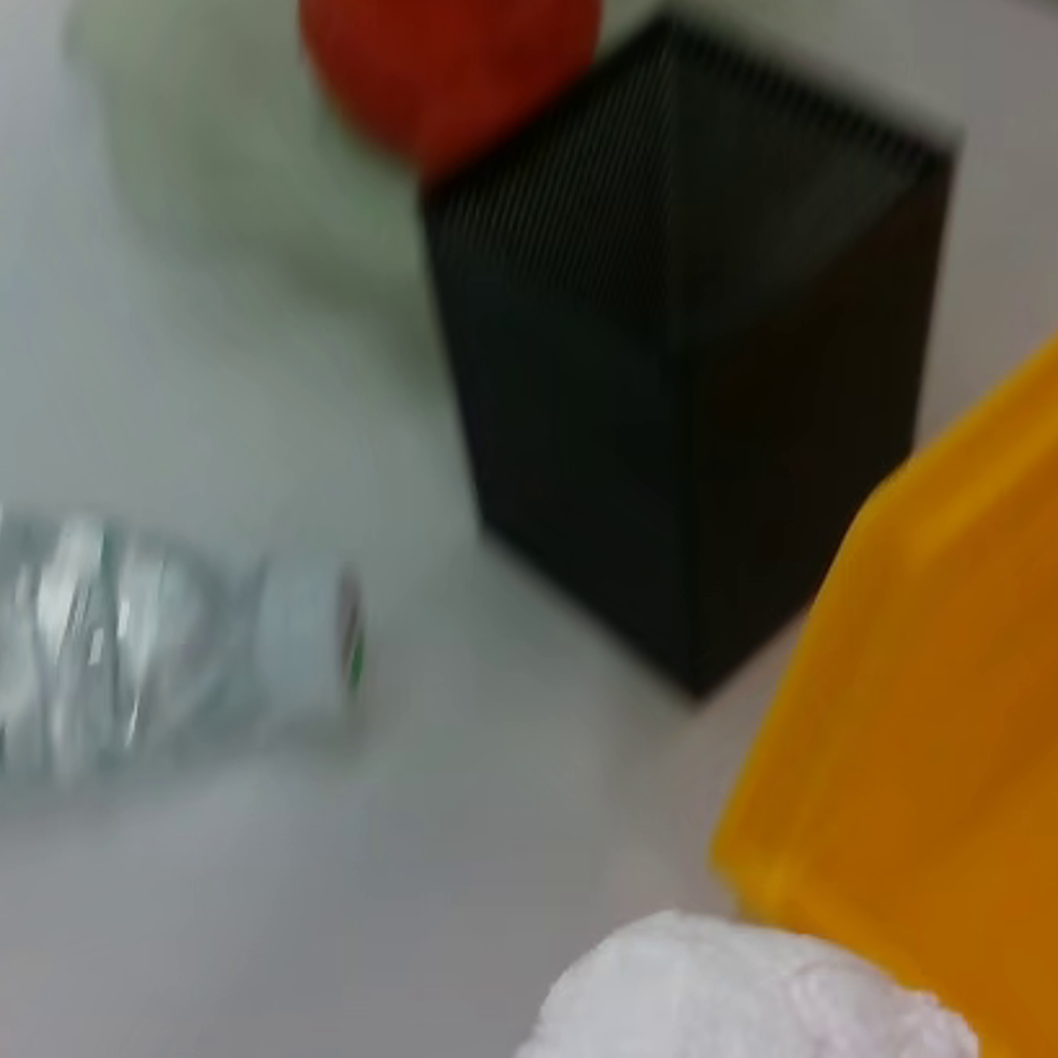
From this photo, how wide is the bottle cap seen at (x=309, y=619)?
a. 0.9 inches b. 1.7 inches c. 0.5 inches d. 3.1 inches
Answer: a
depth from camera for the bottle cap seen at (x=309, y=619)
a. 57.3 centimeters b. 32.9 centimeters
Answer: b
